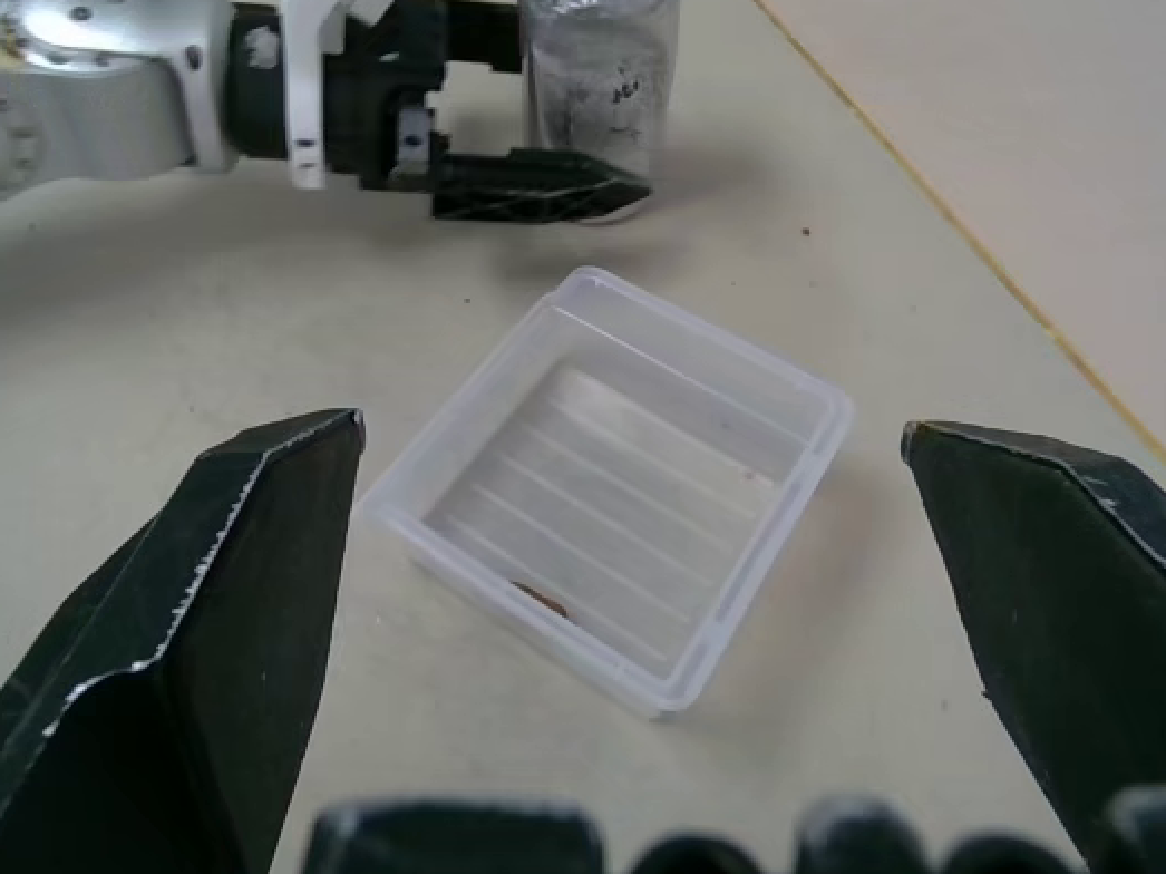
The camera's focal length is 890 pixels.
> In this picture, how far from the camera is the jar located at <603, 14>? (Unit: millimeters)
It's about 292 mm away.
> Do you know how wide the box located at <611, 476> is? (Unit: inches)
Close to 4.3 in.
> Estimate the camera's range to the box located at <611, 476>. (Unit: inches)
11.1 in or so.
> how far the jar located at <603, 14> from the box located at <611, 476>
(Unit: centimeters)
It's about 15.2 cm.
